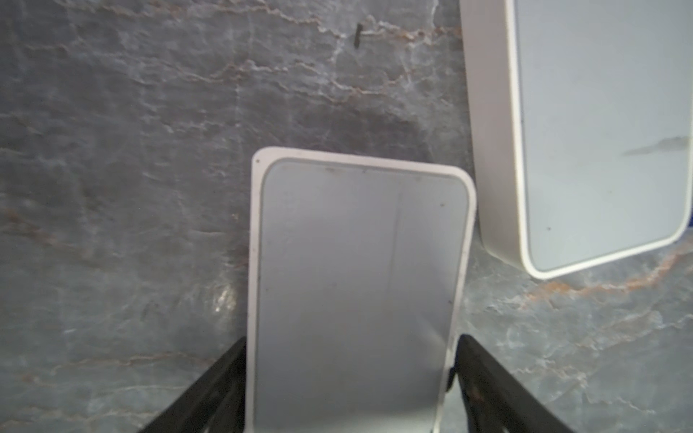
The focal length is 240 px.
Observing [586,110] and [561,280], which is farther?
[561,280]

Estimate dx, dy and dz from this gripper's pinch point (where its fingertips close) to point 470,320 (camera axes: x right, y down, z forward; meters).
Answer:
(0.055, -0.005, 0.018)

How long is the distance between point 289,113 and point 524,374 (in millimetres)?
157

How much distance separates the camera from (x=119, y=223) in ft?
0.283

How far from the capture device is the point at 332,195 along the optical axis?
0.071 m

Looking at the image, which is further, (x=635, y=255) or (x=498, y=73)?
(x=635, y=255)

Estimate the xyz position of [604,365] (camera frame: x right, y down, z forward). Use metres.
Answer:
(0.132, 0.075, 0.127)

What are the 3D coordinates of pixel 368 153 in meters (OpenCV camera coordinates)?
(0.007, -0.021, 0.094)

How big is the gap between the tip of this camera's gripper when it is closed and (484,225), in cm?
7.3

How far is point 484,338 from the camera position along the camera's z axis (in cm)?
11.4

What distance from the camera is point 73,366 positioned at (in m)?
0.092

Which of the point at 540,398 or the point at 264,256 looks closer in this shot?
the point at 264,256

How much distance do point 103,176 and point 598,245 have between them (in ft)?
0.575

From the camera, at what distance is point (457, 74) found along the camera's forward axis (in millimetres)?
93

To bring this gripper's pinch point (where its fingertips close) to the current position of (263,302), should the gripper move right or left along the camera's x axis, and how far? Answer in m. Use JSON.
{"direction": "left", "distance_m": 0.025}

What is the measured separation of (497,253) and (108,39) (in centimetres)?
15.3

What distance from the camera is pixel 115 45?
0.078 metres

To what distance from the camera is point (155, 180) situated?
0.281ft

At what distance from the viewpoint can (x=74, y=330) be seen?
0.296 feet

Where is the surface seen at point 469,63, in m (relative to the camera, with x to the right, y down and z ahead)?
(0.044, -0.051, 0.090)

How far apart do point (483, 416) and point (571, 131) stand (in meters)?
0.090

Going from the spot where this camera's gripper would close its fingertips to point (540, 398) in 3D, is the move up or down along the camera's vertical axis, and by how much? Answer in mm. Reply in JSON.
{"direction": "down", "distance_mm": 38}

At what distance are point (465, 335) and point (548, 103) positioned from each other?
78 mm

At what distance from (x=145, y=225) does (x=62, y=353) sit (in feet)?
0.184

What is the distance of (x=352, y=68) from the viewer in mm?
88
